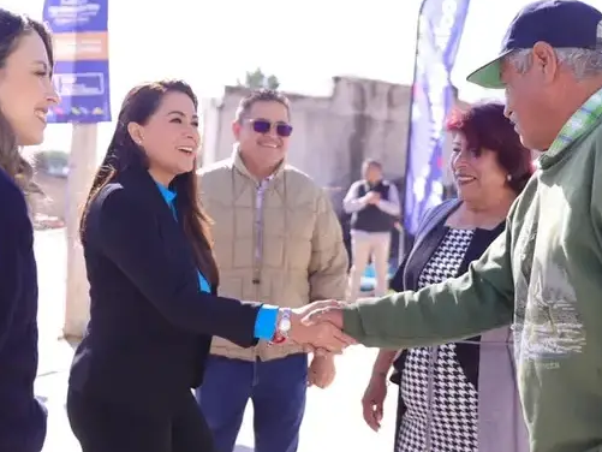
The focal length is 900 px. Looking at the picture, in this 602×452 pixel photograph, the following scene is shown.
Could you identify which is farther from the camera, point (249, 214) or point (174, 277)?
point (249, 214)

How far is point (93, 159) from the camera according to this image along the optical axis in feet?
28.1

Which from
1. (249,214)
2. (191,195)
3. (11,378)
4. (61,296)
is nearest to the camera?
(11,378)

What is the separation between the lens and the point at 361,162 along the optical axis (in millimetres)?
16754

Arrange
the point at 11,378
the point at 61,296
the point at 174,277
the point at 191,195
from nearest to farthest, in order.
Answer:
the point at 11,378 < the point at 174,277 < the point at 191,195 < the point at 61,296

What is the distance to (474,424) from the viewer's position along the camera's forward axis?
3059mm

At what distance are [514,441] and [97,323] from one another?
1.40 metres

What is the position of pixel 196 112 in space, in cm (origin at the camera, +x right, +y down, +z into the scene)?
(-36, -39, 308)

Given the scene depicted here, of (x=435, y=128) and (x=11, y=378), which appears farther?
(x=435, y=128)

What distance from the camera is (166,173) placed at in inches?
118

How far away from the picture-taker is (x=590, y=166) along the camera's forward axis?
1.90 meters

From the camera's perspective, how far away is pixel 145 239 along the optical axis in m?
2.64

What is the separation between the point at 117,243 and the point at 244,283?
4.36 feet

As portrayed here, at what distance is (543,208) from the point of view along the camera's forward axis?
2066 millimetres

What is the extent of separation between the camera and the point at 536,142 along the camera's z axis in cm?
220

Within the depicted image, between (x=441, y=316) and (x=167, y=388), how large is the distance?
2.78 feet

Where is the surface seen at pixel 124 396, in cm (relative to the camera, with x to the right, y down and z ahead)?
(-52, 50, 263)

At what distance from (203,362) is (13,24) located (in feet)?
4.39

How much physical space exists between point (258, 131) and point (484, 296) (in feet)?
5.36

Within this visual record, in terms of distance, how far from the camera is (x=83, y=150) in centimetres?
854

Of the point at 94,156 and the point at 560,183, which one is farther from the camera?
the point at 94,156

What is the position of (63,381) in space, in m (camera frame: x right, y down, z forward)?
(-1.91, 1.25, 7.19)

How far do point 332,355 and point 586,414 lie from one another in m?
1.80
